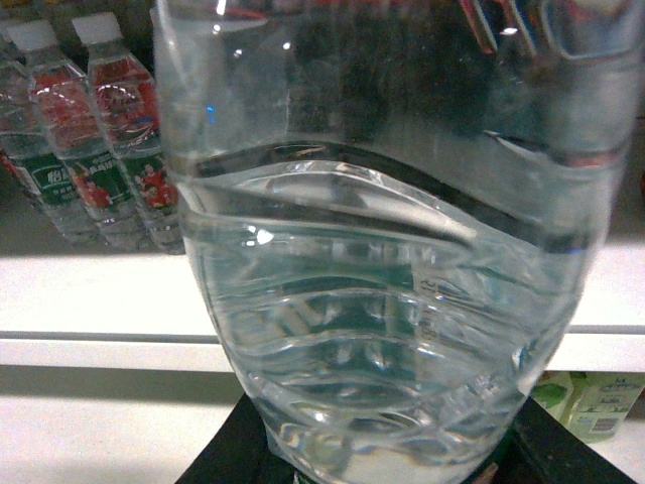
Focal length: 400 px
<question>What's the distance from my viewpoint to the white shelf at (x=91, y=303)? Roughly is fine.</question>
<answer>0.39 metres</answer>
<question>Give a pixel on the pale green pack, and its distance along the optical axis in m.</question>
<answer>(x=595, y=404), 0.41 metres</answer>
